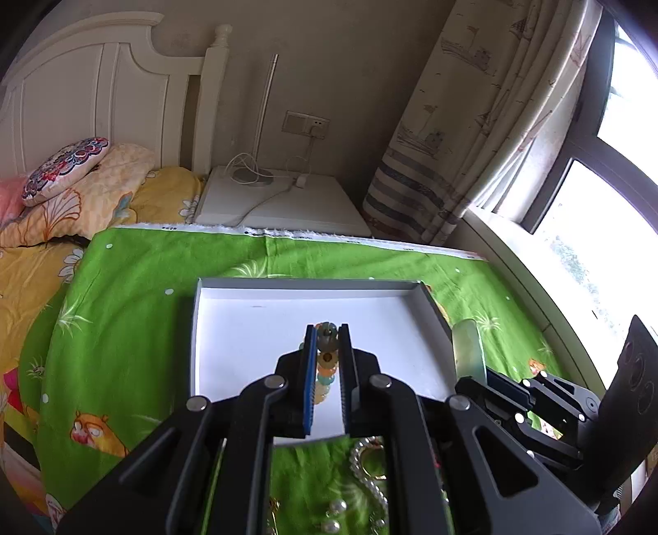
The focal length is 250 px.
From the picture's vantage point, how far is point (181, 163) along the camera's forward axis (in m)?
0.794

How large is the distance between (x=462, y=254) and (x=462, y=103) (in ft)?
1.605

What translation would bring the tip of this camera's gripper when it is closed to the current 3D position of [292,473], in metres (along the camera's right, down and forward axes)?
(-0.029, 0.130, 0.026)

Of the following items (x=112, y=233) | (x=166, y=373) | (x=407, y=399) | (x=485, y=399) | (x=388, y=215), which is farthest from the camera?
(x=388, y=215)

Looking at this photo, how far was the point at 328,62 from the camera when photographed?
0.696 metres

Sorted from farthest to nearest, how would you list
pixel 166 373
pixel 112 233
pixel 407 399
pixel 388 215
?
1. pixel 388 215
2. pixel 112 233
3. pixel 166 373
4. pixel 407 399

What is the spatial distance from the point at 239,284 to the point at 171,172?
29.18 inches

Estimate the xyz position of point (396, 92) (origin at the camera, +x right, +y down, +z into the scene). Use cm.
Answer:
(27.8, -72.9, 82.1)

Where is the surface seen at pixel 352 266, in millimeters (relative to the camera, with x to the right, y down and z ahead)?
(36, -7, 377)

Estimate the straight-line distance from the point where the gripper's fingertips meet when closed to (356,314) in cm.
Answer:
17.9

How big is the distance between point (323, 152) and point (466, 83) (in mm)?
619

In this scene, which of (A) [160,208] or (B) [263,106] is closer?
(A) [160,208]

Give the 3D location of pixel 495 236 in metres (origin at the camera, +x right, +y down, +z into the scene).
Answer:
(0.431, -0.088, 0.547)

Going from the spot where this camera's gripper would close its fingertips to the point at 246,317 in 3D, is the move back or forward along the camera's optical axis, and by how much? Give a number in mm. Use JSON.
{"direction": "forward", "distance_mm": 126}

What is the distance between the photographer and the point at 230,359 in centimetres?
21.7

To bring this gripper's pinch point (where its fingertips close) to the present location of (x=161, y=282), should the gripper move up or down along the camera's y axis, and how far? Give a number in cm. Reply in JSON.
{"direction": "up", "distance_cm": 2.2}

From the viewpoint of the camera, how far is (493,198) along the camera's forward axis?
0.666 m

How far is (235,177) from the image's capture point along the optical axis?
0.810m

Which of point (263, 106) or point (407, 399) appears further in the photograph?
point (263, 106)

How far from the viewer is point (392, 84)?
31.21 inches

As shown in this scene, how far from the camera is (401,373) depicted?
0.259m

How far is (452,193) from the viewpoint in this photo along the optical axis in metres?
0.608

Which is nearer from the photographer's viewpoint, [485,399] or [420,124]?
[485,399]

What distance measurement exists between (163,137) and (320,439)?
3.301 feet

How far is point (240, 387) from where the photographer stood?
0.200m

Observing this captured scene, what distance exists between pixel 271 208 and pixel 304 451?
64.9cm

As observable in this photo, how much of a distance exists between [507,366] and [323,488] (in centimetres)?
32.4
